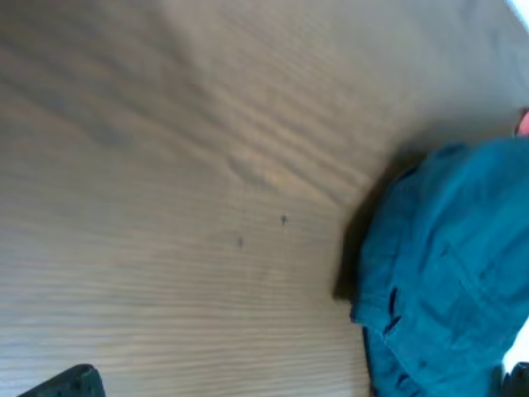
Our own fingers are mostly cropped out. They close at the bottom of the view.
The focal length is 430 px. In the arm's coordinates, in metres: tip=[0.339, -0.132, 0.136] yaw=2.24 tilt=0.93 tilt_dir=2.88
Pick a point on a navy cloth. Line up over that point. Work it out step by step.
Navy cloth: at (491, 216)
Spot straight below the gripper: (71, 317)
Error right in the image ≈ 0.305 m
Error up in the image ≈ 0.063 m
Image right, in the arm's axes = (cos(yaw), sin(yaw)) = (cos(2.24), sin(2.24)) = (-0.620, 0.784)
Image up, in the arm's axes = (-sin(yaw), cos(yaw)) = (-0.784, -0.620)
Move = error right · image right + error up · image up = 0.305 · (-0.620, 0.784) + 0.063 · (-0.784, -0.620) = (-0.238, 0.200) m
New position = tip + move = (0.339, -0.132) + (-0.238, 0.200) = (0.101, 0.068) m
Distance to move = √((-0.238)² + 0.200²) = 0.311 m
Lined up before moving (within 0.02 m)? 0.311 ≥ 0.02, so no
